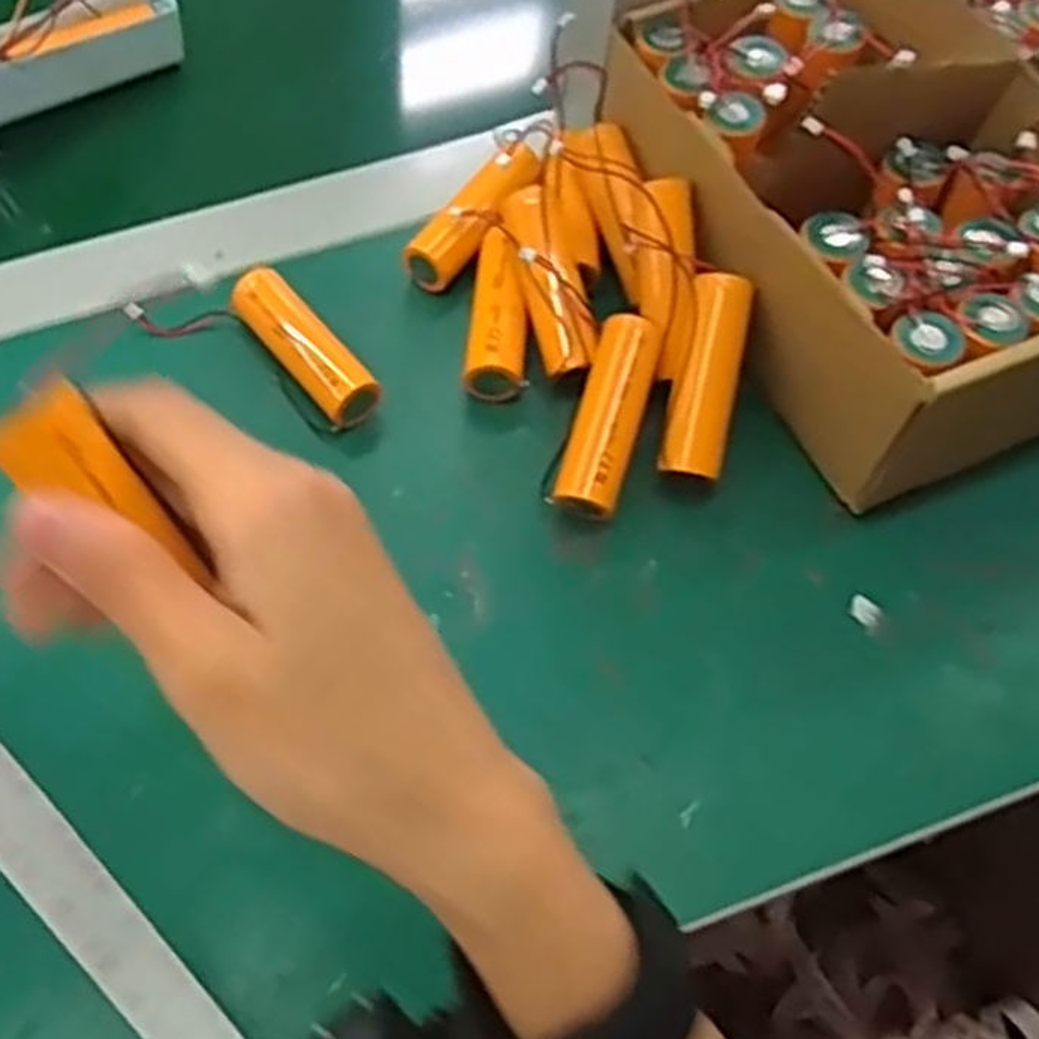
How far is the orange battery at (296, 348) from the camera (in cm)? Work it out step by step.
Edges: (243, 274), (367, 419)
True size ~ 7.5 cm
Size in pixels = sqrt((367 - 243)**2 + (419 - 274)**2) = 191 px
Focal length ~ 1070 px
Depth = focal length * true size / size in pixels = 1070 * 7.5 / 191 = 42.0 cm
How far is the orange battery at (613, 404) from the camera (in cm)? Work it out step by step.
Edges: (641, 315), (578, 512)
True size ~ 7.4 cm
Size in pixels = sqrt((641 - 578)**2 + (512 - 315)**2) = 207 px
Depth = focal length * true size / size in pixels = 1070 * 7.4 / 207 = 38.3 cm
